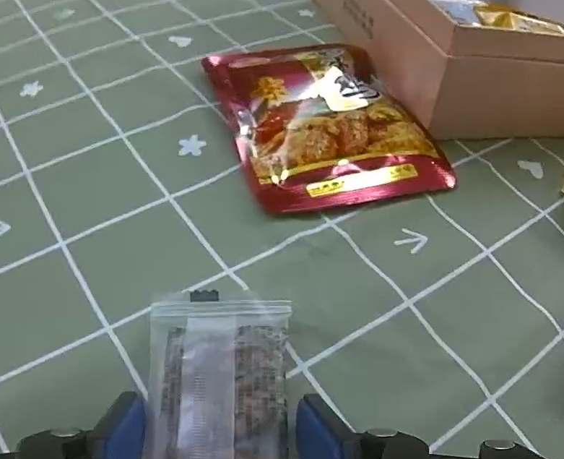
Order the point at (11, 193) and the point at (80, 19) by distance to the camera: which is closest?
the point at (11, 193)
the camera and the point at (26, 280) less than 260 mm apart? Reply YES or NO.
YES
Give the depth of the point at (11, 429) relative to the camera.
147 mm
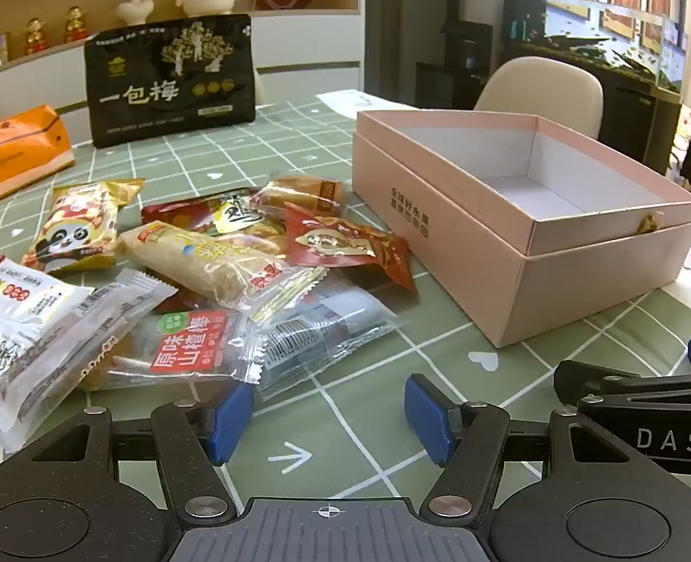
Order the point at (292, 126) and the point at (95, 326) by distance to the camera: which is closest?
the point at (95, 326)
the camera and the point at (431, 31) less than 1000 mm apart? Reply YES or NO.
NO
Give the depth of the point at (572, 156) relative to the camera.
321 mm
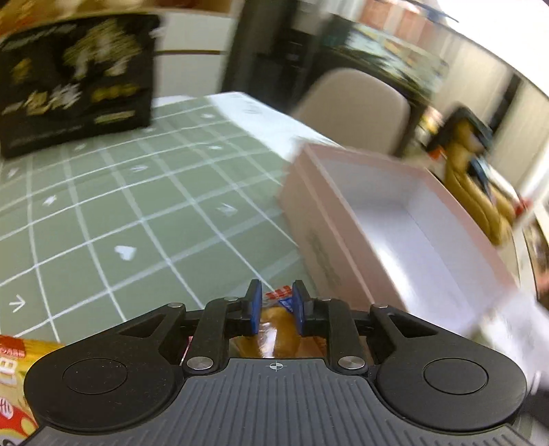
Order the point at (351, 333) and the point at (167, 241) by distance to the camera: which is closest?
the point at (351, 333)
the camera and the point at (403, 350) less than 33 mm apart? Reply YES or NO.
NO
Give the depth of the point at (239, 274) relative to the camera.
180 mm
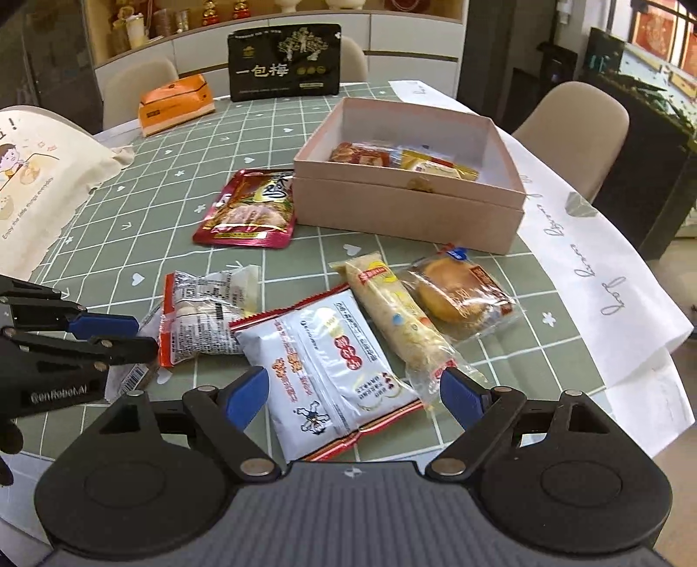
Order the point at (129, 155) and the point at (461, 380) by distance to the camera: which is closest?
the point at (461, 380)
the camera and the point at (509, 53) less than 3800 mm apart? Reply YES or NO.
YES
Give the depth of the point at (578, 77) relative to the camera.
1391 mm
